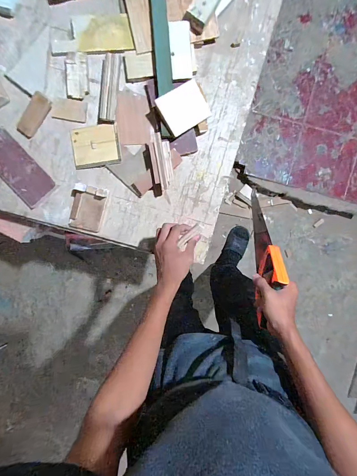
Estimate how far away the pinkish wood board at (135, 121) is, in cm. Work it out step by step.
Edges: (130, 90), (132, 145)
Physical size: about 14.4 cm
Size in the image = sqrt((132 - 130)^2 + (145 - 90)^2) = 55 px
Focal length: about 250 px
Distance from the camera = focal length * physical size / size in the image = 250 * 14.4 / 55 = 65.5 cm
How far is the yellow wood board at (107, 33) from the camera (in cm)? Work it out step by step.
Edges: (74, 37), (131, 35)
Physical size: about 14.2 cm
Size in the image = sqrt((131 - 74)^2 + (37 - 35)^2) = 57 px
Distance from the camera = focal length * physical size / size in the image = 250 * 14.2 / 57 = 62.3 cm
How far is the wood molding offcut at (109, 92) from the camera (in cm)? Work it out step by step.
Edges: (112, 53), (106, 122)
Physical size: about 17.1 cm
Size in the image = sqrt((112 - 106)^2 + (122 - 53)^2) = 69 px
Distance from the camera = focal length * physical size / size in the image = 250 * 17.1 / 69 = 62.0 cm
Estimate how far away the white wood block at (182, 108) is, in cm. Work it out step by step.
Edges: (162, 120), (203, 96)
Physical size: about 11.8 cm
Size in the image = sqrt((203 - 162)^2 + (120 - 96)^2) = 48 px
Distance from the camera = focal length * physical size / size in the image = 250 * 11.8 / 48 = 61.5 cm
